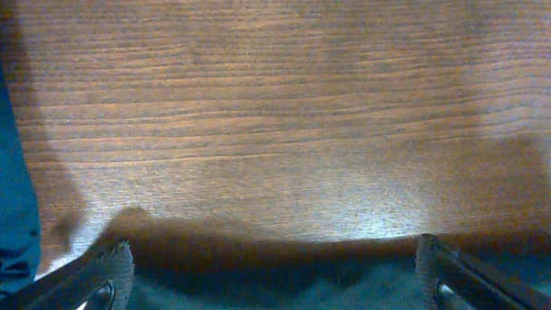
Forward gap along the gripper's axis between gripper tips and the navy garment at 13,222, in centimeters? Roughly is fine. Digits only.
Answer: 4
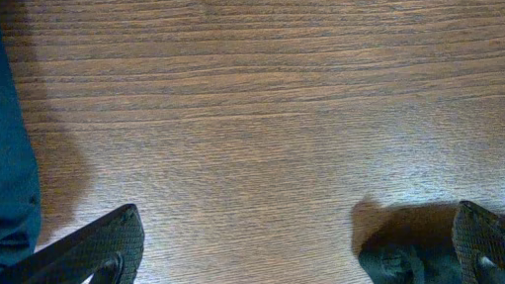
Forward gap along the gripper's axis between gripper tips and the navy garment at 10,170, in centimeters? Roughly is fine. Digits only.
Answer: 5
